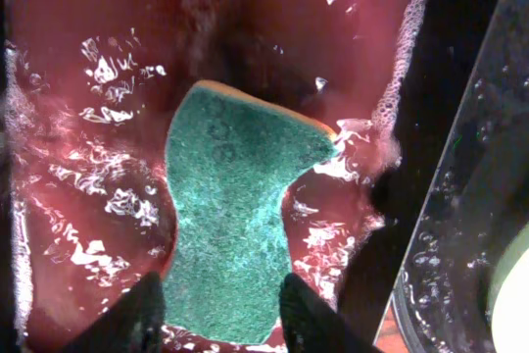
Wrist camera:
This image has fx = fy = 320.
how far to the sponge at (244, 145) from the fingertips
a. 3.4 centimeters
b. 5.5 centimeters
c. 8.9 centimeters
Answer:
b.
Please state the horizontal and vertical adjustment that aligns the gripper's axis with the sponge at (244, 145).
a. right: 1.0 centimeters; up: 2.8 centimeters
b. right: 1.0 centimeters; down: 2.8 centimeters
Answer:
a.
